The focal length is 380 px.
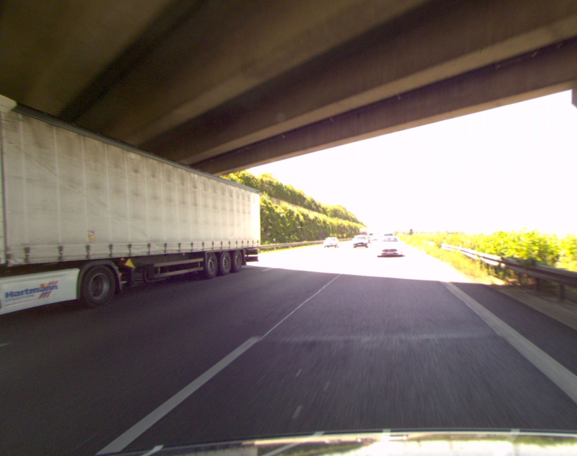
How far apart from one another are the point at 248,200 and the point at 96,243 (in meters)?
9.92

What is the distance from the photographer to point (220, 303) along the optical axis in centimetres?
1047

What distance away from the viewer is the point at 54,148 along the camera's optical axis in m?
9.19

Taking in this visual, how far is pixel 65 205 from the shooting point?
936 cm

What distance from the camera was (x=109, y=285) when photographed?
34.4 ft

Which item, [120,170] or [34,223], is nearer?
[34,223]

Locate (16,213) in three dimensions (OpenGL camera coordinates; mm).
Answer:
(-4601, 222, -8311)

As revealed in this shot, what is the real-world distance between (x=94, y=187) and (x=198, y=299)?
3639 millimetres

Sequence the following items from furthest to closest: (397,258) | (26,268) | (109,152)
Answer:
1. (397,258)
2. (109,152)
3. (26,268)

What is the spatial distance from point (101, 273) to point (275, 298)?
13.0 feet

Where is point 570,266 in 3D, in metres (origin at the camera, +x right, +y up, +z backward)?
(8.32, -1.14, -9.50)

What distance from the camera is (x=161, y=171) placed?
41.8 feet

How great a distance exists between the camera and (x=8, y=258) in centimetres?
819

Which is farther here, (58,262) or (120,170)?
(120,170)

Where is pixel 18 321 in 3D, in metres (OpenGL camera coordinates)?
(-5.35, -1.99, -9.65)

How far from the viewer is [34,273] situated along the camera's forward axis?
9.81 metres

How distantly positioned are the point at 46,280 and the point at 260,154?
33.7 ft

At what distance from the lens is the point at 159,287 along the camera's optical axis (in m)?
14.7

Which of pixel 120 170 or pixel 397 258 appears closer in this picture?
pixel 120 170

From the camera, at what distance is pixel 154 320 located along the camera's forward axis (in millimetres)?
8797

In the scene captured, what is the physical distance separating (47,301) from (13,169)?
99.5 inches

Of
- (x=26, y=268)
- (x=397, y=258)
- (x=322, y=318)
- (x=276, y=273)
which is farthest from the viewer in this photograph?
(x=397, y=258)

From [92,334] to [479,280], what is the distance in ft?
32.4
